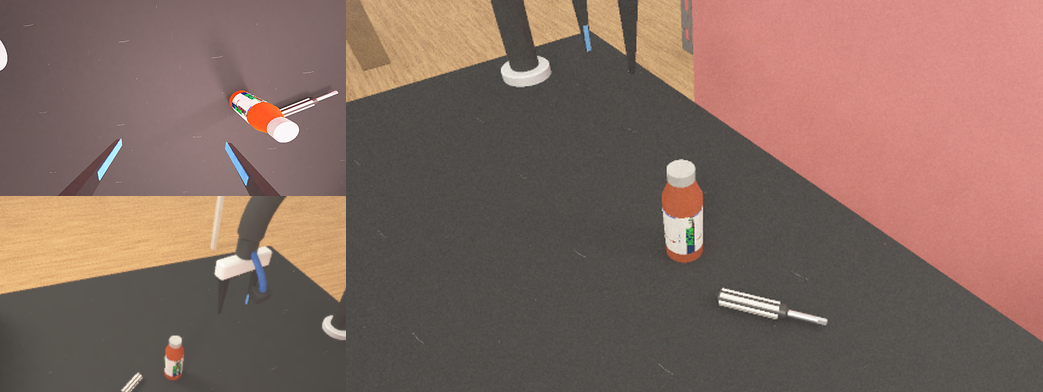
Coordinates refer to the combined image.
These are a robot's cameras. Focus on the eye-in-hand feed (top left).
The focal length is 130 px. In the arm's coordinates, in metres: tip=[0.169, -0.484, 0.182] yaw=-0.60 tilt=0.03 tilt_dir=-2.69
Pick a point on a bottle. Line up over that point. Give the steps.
Bottle: at (263, 116)
Where the gripper would land: (175, 87)
Offset right in the picture: about 0.127 m
Offset up in the picture: about -0.015 m
Picture right, in the arm's axes = (cos(yaw), sin(yaw)) = (cos(-0.60), sin(-0.60)) = (0.825, -0.565)
Picture up, in the arm's axes = (-sin(yaw), cos(yaw)) = (0.565, 0.825)
Move = offset right * picture right + offset up * picture up = 0.127 * (0.825, -0.565) + (-0.015) * (0.565, 0.825) = (0.096, -0.084) m
Goal = tip + move = (0.169, -0.484) + (0.096, -0.084) = (0.265, -0.568) m
Distance to move = sqrt(0.096^2 + (-0.084)^2) = 0.128 m
Lined up before the move (within 0.02 m)? 0.128 >= 0.02, so no
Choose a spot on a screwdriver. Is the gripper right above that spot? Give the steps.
Screwdriver: at (304, 104)
Where the gripper would land: (175, 87)
Offset right in the picture: about 0.264 m
Offset up in the picture: about -0.023 m
Picture right, in the arm's axes = (cos(yaw), sin(yaw)) = (cos(-0.60), sin(-0.60)) = (0.825, -0.565)
Picture up, in the arm's axes = (-sin(yaw), cos(yaw)) = (0.565, 0.825)
Move = offset right * picture right + offset up * picture up = 0.264 * (0.825, -0.565) + (-0.023) * (0.565, 0.825) = (0.205, -0.168) m
Goal = tip + move = (0.169, -0.484) + (0.205, -0.168) = (0.374, -0.652) m
Distance to move = sqrt(0.205^2 + (-0.168)^2) = 0.265 m
Lined up (within 0.02 m)? 0.265 >= 0.02, so no
